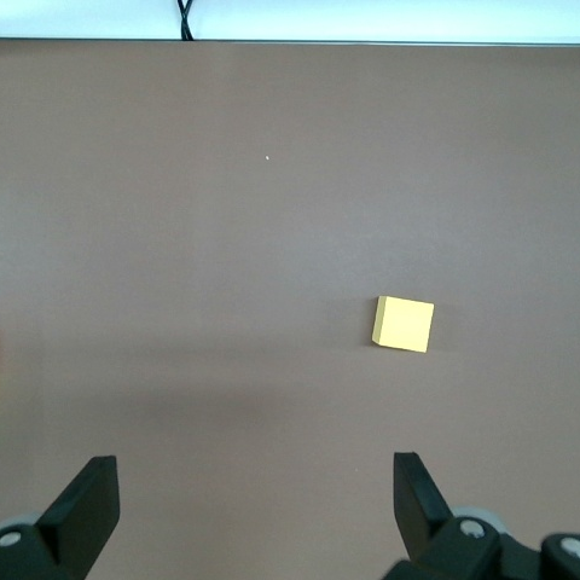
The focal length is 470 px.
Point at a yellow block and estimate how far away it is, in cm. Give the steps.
Position in the image: (402, 320)
Edge pixels: (376, 319), (429, 328)
Size in pixels = √((429 − 376)² + (328 − 319)²) = 54 px
Physical size ≈ 6.7 cm
Distance from the camera = focal length × physical size ÷ size in pixels = 470 × 6.7 ÷ 54 = 58.3 cm
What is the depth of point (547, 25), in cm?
62.7
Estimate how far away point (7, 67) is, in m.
0.660
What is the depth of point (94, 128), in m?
0.657
